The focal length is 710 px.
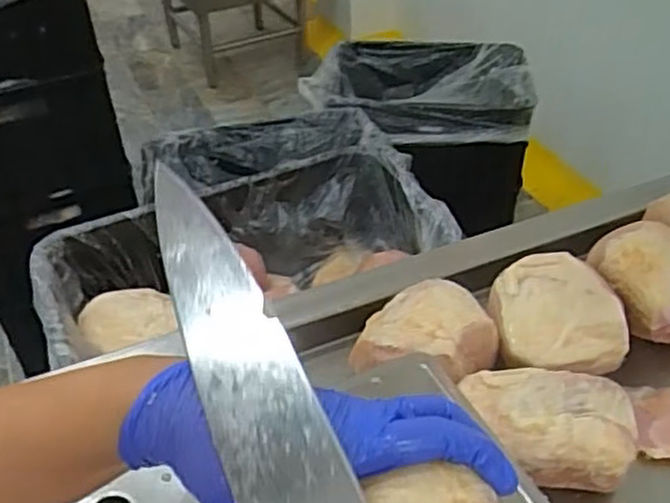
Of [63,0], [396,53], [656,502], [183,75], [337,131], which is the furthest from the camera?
[183,75]

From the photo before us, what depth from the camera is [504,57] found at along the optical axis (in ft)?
6.25

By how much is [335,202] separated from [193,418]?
2.707 ft

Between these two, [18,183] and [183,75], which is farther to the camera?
[183,75]

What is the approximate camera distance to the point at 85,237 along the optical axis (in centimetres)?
99.0

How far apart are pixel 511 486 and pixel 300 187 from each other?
816mm

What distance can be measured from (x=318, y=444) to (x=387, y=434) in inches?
1.46

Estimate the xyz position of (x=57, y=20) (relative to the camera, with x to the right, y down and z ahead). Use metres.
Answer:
(-0.491, -0.409, 1.281)

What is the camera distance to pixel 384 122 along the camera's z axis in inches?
67.29

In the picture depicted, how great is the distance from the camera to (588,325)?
62.9cm

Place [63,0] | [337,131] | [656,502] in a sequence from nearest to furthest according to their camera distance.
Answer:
[656,502] < [63,0] < [337,131]

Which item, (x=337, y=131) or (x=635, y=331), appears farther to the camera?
(x=337, y=131)

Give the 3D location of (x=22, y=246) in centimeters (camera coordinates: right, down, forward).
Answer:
(-61.7, -1.1, 143.3)

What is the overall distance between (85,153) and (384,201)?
65.8 centimetres

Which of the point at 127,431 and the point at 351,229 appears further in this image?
the point at 351,229

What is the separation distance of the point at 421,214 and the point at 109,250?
0.44 meters

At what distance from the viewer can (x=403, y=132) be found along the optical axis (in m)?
1.73

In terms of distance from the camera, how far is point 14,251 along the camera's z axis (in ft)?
4.73

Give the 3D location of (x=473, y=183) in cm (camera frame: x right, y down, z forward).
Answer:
(35.7, -17.7, 182.7)

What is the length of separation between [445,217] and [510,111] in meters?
0.79

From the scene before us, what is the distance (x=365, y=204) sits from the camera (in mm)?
1107

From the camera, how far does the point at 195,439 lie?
30.1 cm

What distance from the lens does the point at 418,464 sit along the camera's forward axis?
0.31 metres
